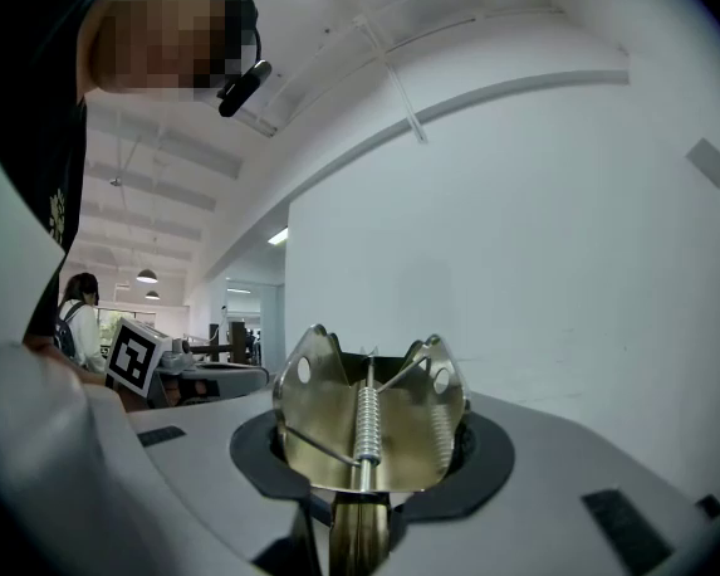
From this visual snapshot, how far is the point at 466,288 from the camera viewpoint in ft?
1.91

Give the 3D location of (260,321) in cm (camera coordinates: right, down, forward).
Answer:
(-278.2, 92.9, 495.9)

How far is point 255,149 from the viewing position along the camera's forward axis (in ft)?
7.48

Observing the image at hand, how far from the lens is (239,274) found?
4629 millimetres

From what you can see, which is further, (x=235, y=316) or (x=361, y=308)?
(x=235, y=316)

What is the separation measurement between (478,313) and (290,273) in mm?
1107

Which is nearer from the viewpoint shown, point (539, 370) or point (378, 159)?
point (539, 370)

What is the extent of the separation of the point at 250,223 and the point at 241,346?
138.3 centimetres

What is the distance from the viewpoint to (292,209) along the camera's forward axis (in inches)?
53.26

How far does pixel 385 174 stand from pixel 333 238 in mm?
431

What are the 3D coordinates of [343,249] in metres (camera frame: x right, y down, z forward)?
(-0.085, -0.197, 0.957)

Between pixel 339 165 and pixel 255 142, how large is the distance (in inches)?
88.34

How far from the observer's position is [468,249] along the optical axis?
59.1 centimetres

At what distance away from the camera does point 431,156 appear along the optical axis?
2.323 ft

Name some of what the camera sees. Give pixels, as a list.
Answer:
- shiny gold spring clip [365, 421]

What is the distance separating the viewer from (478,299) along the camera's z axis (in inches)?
21.86

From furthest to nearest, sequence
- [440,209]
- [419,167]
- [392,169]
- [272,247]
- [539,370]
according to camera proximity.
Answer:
[272,247] → [392,169] → [419,167] → [440,209] → [539,370]

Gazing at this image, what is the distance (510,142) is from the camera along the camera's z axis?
0.50m
